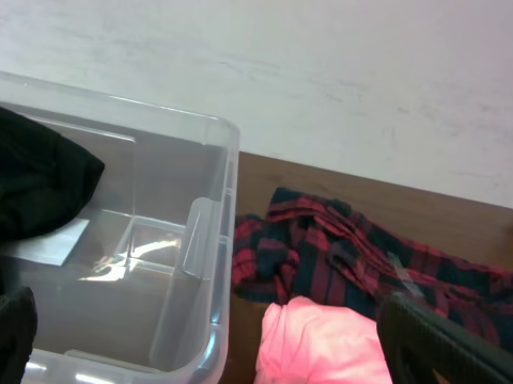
Would the fingertips overshoot the level of the container at (131, 300) were the gripper moved 200 mm forward along its axis?
[A] No
[B] Yes
[B] Yes
As the camera sees it, how much left or right, up or down, and forward or back does the container at (131, 300) need to travel to get to the pink garment at (320, 348)?
[A] left by 144 mm; down by 18 mm; back by 50 mm
[B] right by 144 mm; down by 18 mm; back by 50 mm
[B] right by 144 mm; down by 18 mm; back by 50 mm
